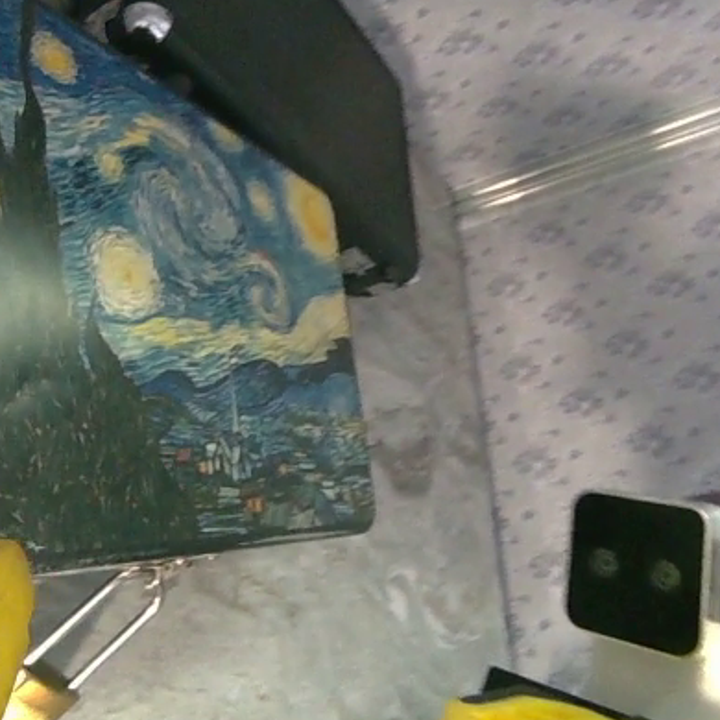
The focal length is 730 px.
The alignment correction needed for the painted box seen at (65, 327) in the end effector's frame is 94 millimetres to the left and 24 millimetres down.
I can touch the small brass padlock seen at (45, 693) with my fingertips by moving 113 millimetres to the left, 146 millimetres down and 88 millimetres forward.
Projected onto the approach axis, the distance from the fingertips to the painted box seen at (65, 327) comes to 116 millimetres.
